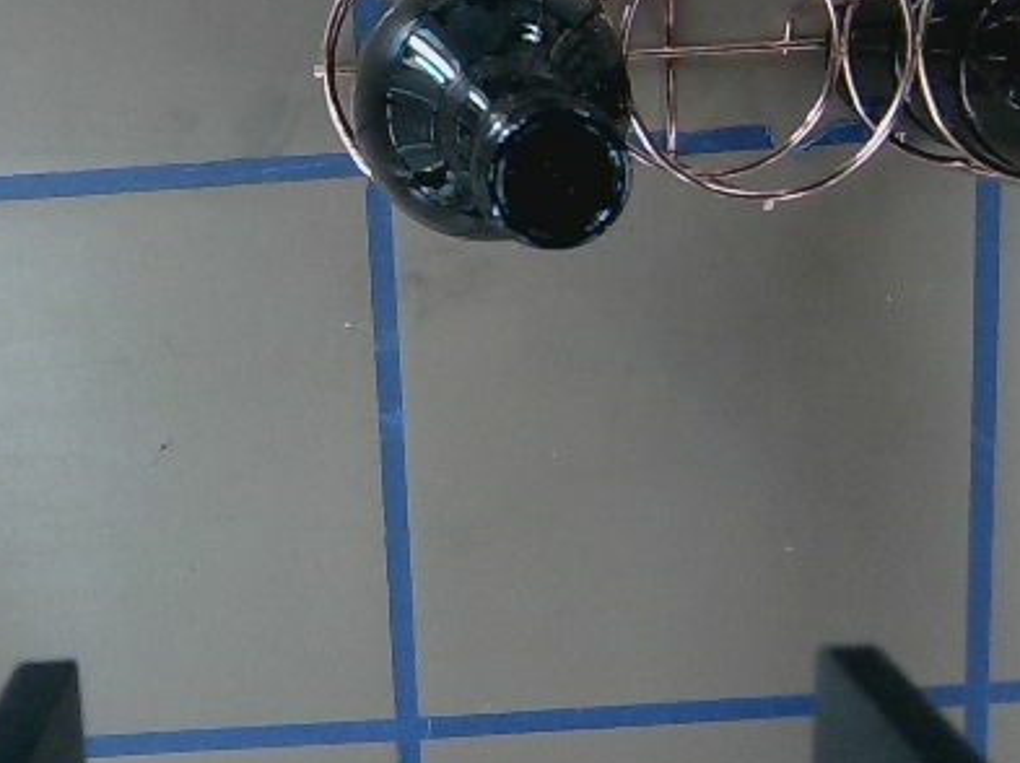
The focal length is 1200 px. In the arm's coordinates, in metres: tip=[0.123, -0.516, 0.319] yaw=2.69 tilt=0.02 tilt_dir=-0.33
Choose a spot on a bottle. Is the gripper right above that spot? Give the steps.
Bottle: at (504, 131)
Where the gripper would land: (399, 307)
Offset right in the picture: about 0.015 m
Offset up in the picture: about 0.072 m
Picture right, in the arm's axes = (cos(yaw), sin(yaw)) = (cos(2.69), sin(2.69)) = (-0.900, 0.436)
Picture up, in the arm's axes = (-sin(yaw), cos(yaw)) = (-0.436, -0.900)
Move = offset right * picture right + offset up * picture up = 0.015 * (-0.900, 0.436) + 0.072 * (-0.436, -0.900) = (-0.045, -0.058) m
Target = tip + move = (0.123, -0.516) + (-0.045, -0.058) = (0.078, -0.574) m
Distance to move = sqrt((-0.045)^2 + (-0.058)^2) = 0.073 m
Lined up (within 0.02 m)? 0.073 >= 0.02, so no
